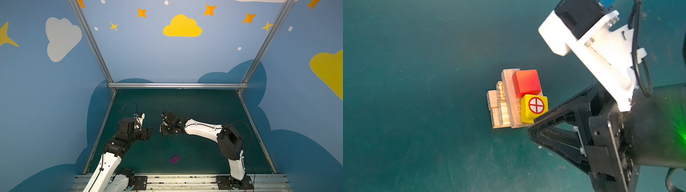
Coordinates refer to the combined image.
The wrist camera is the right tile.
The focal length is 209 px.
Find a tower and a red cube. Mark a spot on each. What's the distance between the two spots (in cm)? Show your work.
Tower: pixel (504, 103), depth ≈ 28.1 cm
Red cube: pixel (526, 82), depth ≈ 26.3 cm
Gap across the image ≈ 3.7 cm
Depth gap = 28.1 − 26.3 = 1.8 cm
Straight-line distance = √(gap across the image² + depth gap²) = √(3.7² + 1.8²) = 4.1 cm
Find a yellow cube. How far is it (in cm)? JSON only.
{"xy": [534, 107], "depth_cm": 25.1}
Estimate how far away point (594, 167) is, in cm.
15.4
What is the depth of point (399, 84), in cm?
28.4
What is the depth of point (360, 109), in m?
0.261
